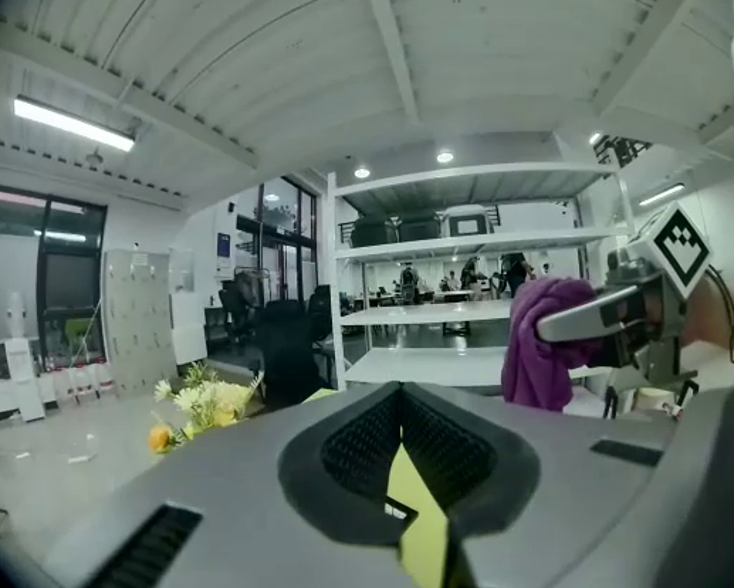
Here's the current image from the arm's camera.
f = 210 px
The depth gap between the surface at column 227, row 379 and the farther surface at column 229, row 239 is 158 cm.
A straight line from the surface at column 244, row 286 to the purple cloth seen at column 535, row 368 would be 503 cm long.
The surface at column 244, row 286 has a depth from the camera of 435 cm.
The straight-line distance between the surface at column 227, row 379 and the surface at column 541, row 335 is 316 cm.
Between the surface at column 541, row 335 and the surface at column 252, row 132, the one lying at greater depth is the surface at column 252, row 132.
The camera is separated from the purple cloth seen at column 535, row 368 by 16 cm.
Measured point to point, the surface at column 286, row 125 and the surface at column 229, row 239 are 301 cm apart.
